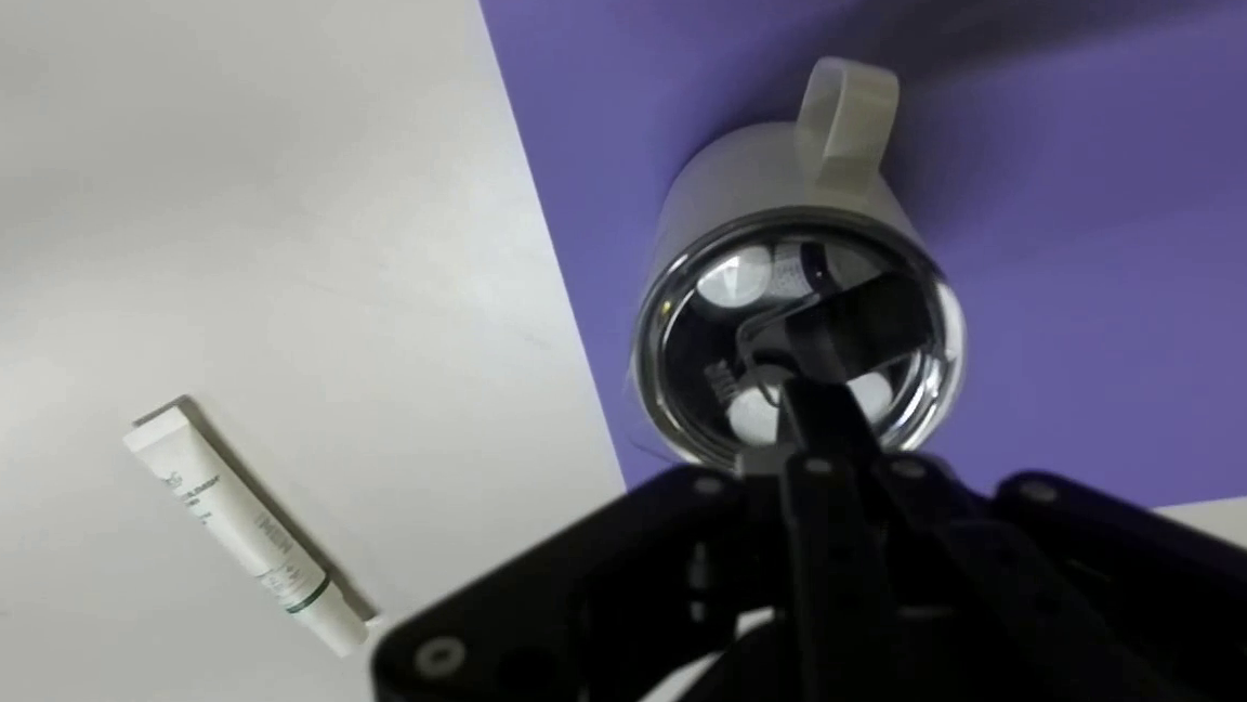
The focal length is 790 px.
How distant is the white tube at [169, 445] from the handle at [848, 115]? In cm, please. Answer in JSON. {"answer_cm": 31}
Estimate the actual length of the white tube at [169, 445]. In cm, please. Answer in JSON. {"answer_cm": 14}
